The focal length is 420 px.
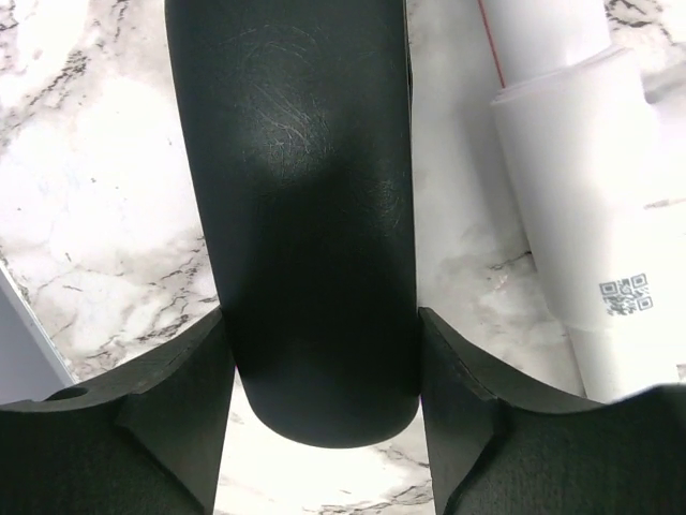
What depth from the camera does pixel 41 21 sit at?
5.69 inches

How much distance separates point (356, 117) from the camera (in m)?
0.10

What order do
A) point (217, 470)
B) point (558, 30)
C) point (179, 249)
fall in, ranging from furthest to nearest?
point (179, 249) → point (217, 470) → point (558, 30)

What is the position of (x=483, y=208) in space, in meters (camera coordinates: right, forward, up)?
(0.045, 0.136, 0.018)

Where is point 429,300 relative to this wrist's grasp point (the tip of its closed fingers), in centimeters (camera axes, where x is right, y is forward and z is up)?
(3.7, 0.4, 0.5)

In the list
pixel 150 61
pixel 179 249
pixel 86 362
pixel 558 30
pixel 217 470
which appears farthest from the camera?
pixel 86 362

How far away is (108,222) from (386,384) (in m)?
0.13

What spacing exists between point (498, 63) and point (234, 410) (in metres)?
0.17

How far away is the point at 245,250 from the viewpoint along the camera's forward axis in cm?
11.9

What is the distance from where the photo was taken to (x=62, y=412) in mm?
55

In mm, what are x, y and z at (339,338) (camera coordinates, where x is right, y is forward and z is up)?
(-2, 124, -22)

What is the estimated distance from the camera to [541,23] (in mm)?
93

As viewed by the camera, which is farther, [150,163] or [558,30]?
[150,163]

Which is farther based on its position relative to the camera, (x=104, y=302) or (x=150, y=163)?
(x=104, y=302)

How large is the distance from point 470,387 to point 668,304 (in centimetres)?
6.6

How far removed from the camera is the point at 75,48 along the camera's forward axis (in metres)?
0.14

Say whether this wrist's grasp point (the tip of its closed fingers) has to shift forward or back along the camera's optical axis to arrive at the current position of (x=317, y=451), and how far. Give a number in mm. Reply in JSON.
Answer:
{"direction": "forward", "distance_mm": 41}

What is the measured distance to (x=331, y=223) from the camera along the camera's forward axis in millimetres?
113

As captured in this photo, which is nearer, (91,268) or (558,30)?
(558,30)

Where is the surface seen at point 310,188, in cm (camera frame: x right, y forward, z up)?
(-0.9, 11.0, 1.9)

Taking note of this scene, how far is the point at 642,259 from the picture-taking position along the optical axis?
0.337 feet

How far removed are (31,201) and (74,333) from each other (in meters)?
0.06

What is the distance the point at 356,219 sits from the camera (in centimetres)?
11.2

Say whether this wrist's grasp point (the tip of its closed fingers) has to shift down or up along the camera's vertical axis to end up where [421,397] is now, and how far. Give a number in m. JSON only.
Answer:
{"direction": "down", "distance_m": 0.024}

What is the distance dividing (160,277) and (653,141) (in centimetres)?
17.0

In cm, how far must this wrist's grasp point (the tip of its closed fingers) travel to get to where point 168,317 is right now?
7.6
